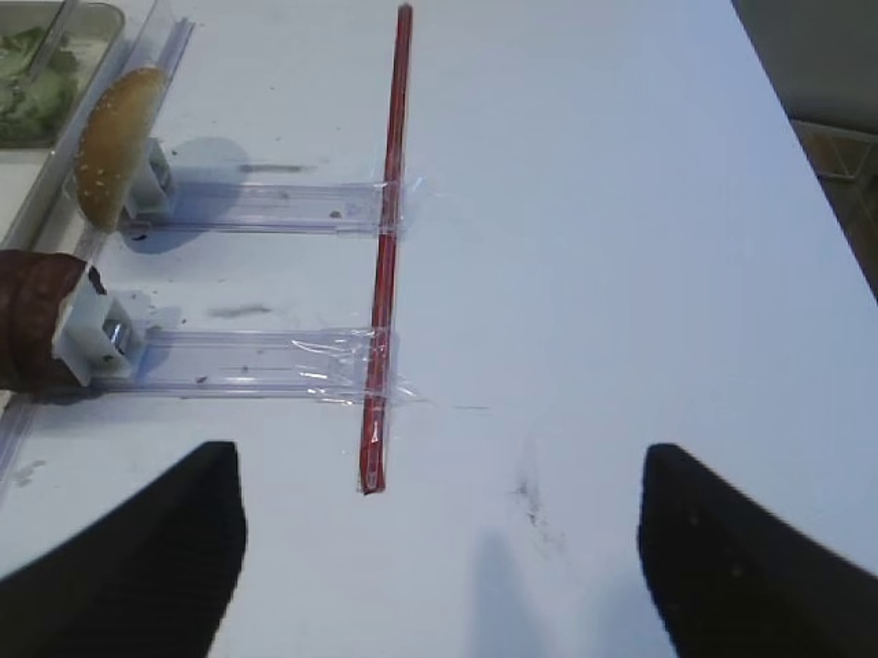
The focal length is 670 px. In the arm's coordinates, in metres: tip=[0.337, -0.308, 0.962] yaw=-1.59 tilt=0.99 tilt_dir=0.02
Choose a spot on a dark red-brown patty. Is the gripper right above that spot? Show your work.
Dark red-brown patty: at (34, 329)
Spot straight below the gripper: (460, 650)
Gap right in the picture ≈ -0.177 m
Gap up in the picture ≈ 0.114 m
Picture right, in the arm's axes = (cos(yaw), sin(yaw)) = (cos(-1.59), sin(-1.59)) = (-0.019, -1.000)
Picture up, in the arm's axes = (-sin(yaw), cos(yaw)) = (1.000, -0.019)
Move = gap right * picture right + gap up * picture up = -0.177 * (-0.019, -1.000) + 0.114 * (1.000, -0.019) = (0.117, 0.175) m
Target = tip + move = (0.337, -0.308) + (0.117, 0.175) = (0.454, -0.133) m
Length of the move = sqrt(0.117^2 + 0.175^2) = 0.211 m
Lined up (within 0.02 m)? 0.211 >= 0.02, so no
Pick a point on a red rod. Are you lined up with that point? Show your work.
Red rod: at (391, 232)
Spot straight below the gripper: (460, 650)
Gap right in the picture ≈ -0.038 m
Gap up in the picture ≈ 0.220 m
Picture right, in the arm's axes = (cos(yaw), sin(yaw)) = (cos(-1.59), sin(-1.59)) = (-0.019, -1.000)
Picture up, in the arm's axes = (-sin(yaw), cos(yaw)) = (1.000, -0.019)
Move = gap right * picture right + gap up * picture up = -0.038 * (-0.019, -1.000) + 0.220 * (1.000, -0.019) = (0.221, 0.034) m
Target = tip + move = (0.337, -0.308) + (0.221, 0.034) = (0.558, -0.274) m
Length of the move = sqrt(0.221^2 + 0.034^2) = 0.224 m
Lined up (within 0.02 m)? 0.224 >= 0.02, so no
